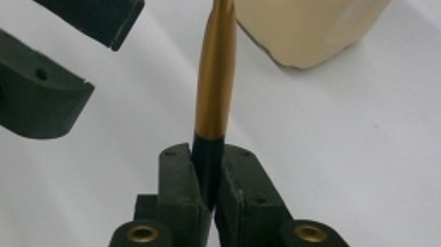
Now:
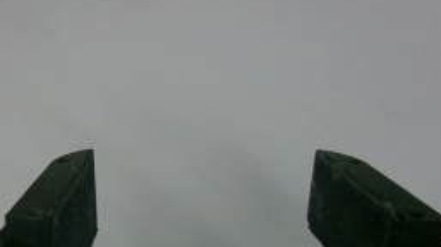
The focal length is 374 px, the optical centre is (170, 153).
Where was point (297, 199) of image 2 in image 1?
out of view
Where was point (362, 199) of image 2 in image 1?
on the gripper
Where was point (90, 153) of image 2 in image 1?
on the gripper
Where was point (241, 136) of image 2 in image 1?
out of view
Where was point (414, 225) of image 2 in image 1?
on the gripper
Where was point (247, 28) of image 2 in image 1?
out of view
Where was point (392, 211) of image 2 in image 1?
on the gripper
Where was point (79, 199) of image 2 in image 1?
on the gripper
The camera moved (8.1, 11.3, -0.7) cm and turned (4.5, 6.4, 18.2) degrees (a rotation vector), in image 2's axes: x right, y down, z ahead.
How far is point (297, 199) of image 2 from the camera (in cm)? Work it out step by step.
In image 1: out of view, so can't triangulate
Estimated depth ~ 17.0 cm
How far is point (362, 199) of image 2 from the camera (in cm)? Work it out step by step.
In image 1: it moves with the camera, so can't triangulate
Estimated depth ~ 7.9 cm
